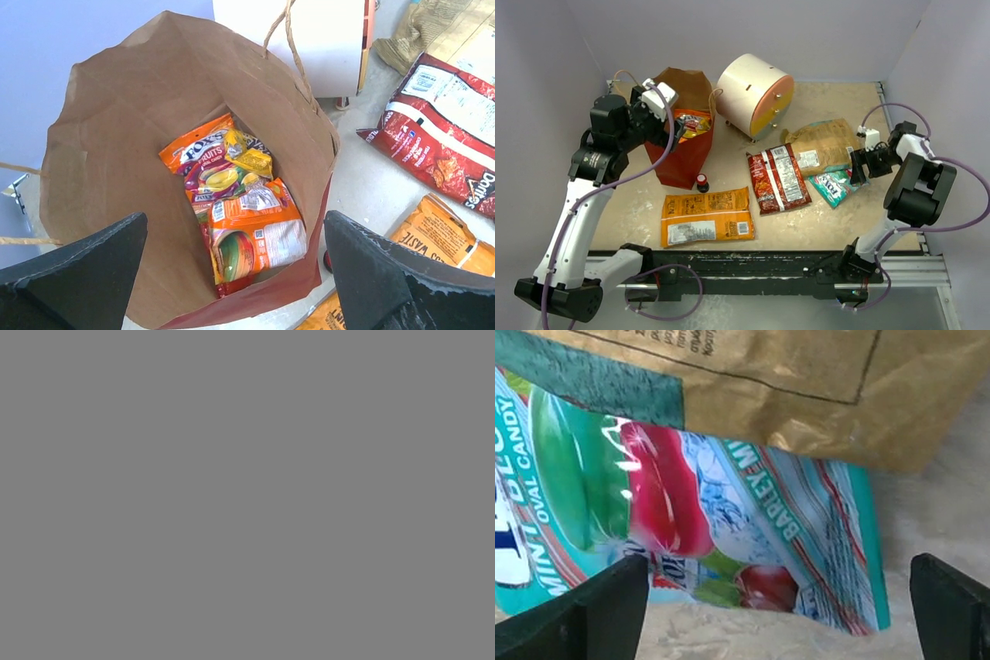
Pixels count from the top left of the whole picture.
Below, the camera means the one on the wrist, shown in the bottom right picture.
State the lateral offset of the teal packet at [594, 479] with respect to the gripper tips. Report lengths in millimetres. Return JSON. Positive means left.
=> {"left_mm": 47}
